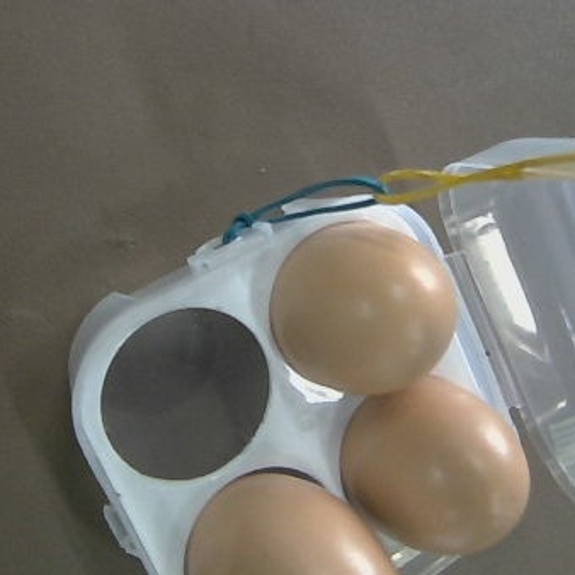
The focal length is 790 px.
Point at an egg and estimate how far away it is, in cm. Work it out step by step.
Pixel: (432, 465)
Endpoints: (383, 526), (490, 407)
Span in the image = sqrt((490 - 383)^2 + (526 - 407)^2) = 160 px
Actual span ≈ 4.1 cm
Distance = focal length * actual span / span in the image = 790 * 4.1 / 160 = 20.2 cm
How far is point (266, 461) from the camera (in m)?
0.206
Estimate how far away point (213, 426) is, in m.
0.229
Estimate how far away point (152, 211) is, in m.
0.223
